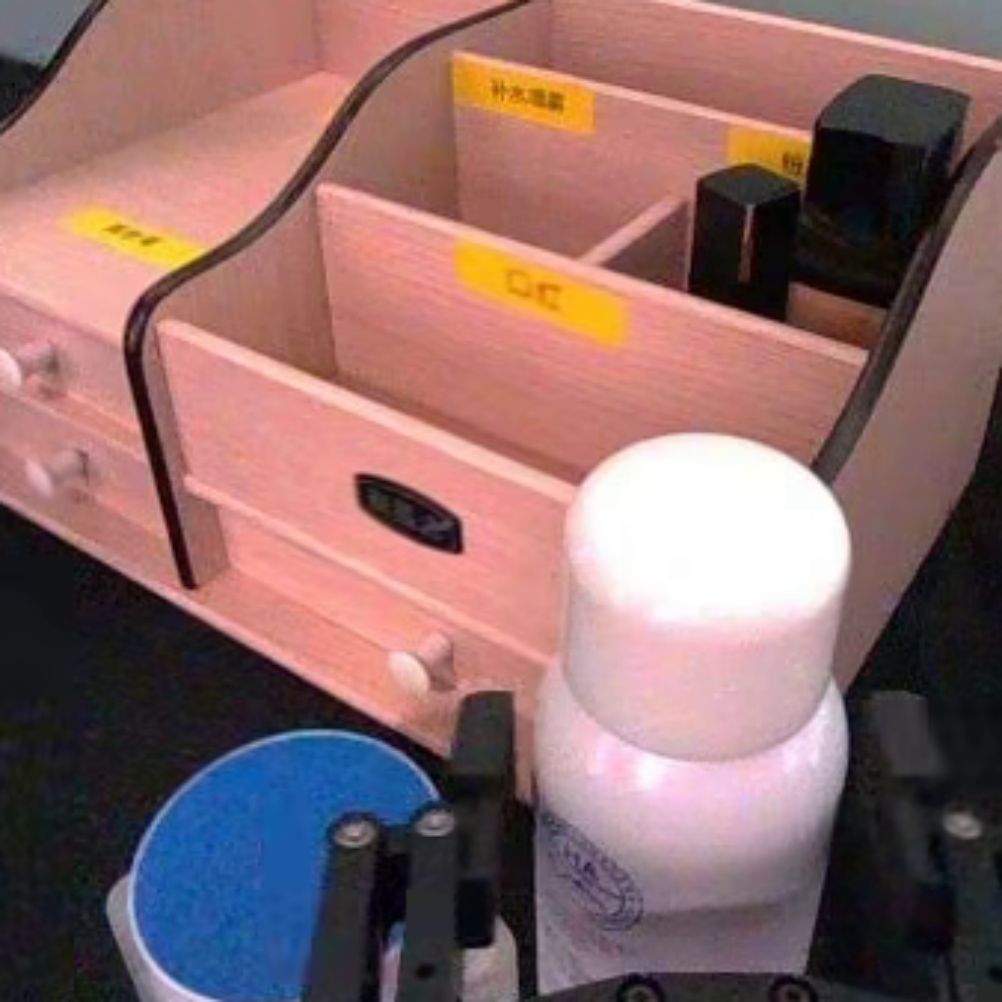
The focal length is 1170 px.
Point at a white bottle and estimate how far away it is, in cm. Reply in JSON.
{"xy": [692, 721], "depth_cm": 14.6}
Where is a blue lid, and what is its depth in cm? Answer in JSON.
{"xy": [232, 858], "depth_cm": 20.2}
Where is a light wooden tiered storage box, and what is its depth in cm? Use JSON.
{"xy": [292, 309], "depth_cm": 31.9}
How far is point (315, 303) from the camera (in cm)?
32.6
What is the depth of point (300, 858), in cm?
20.2
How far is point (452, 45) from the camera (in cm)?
34.3
